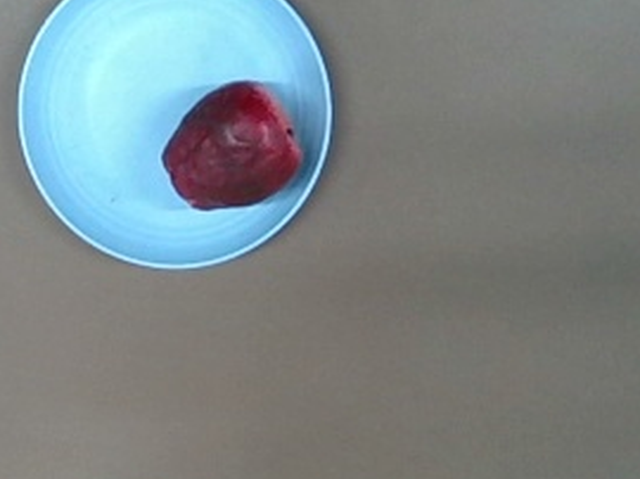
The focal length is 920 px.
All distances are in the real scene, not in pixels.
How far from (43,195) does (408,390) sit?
0.28 meters

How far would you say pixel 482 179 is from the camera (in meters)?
0.62

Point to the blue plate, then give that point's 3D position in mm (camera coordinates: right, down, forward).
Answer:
(124, 74), at (-126, -106, 580)

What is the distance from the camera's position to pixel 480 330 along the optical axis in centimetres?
64.9

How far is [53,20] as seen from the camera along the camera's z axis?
0.55 meters

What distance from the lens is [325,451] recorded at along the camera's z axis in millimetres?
659

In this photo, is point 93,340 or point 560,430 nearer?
point 93,340

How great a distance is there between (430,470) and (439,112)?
0.824ft

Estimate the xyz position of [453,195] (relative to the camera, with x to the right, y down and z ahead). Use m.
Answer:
(0.086, -0.029, 0.626)

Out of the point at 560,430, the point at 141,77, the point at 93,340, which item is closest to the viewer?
the point at 141,77

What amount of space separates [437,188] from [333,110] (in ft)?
0.28

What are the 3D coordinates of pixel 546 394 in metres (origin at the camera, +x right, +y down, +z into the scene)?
(0.152, 0.106, 0.664)

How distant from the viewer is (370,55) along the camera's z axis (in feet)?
1.97

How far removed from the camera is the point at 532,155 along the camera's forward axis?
0.62 meters

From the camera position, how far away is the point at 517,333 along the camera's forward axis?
25.66 inches

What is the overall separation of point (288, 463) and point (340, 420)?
4.8 cm

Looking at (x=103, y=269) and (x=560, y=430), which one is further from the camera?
(x=560, y=430)

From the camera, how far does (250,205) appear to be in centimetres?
56.9

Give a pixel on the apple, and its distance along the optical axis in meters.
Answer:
(231, 148), 0.538 meters
